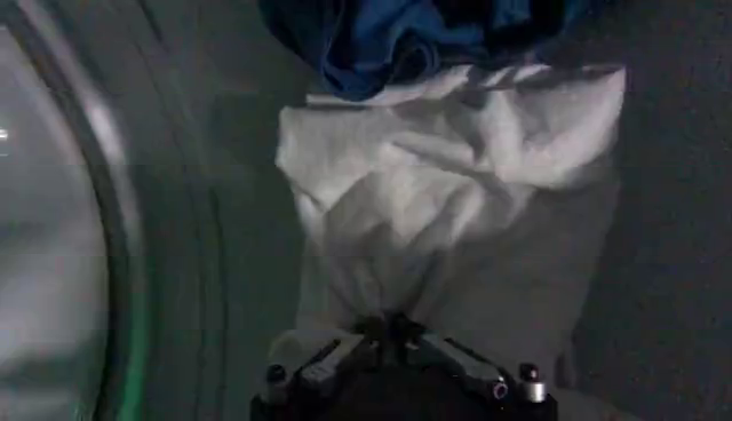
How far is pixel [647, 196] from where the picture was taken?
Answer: 16.0 cm.
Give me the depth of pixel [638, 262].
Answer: 16.2 cm.
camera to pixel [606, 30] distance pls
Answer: 16.1 cm.
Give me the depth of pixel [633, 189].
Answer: 16.0 cm.
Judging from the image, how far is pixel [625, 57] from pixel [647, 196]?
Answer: 6.0 cm.
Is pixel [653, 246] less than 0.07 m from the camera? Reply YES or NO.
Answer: NO.
